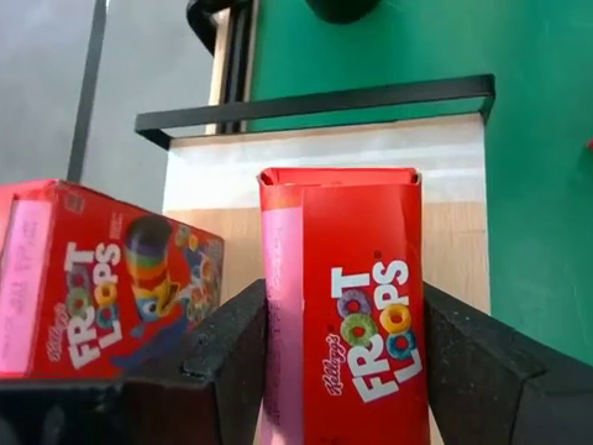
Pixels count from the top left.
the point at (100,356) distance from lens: 0.15 m
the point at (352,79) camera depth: 0.40 m
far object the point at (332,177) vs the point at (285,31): The point at (285,31)
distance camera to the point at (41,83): 1.76 m
